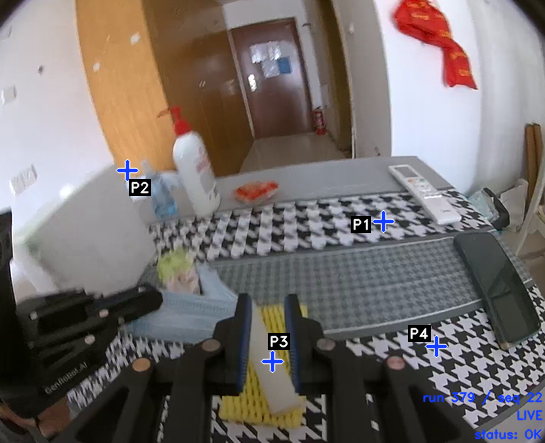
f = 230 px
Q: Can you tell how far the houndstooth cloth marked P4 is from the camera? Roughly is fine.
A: 144 millimetres.
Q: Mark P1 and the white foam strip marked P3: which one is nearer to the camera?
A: The white foam strip marked P3.
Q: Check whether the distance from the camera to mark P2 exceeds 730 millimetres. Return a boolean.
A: True
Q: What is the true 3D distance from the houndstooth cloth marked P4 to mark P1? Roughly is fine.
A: 190 millimetres.
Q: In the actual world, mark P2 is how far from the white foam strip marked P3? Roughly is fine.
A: 1752 millimetres.
